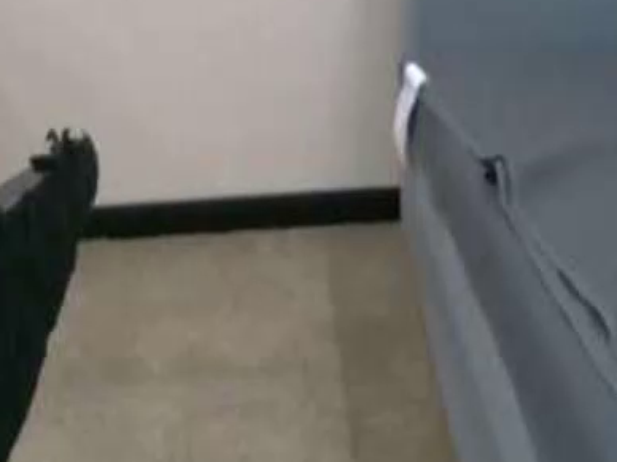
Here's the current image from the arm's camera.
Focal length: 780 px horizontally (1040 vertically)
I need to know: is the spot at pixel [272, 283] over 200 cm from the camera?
No.
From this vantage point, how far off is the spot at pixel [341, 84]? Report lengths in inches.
Somewhere near 51.2 in.
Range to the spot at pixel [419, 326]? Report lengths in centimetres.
The camera is 111.9 cm from the spot at pixel [419, 326].
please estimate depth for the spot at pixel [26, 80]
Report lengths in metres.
It's roughly 1.276 m from the lens.
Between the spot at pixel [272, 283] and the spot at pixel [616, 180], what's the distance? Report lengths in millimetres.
About 661 mm, straight-line.
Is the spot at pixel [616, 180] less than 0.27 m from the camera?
No.
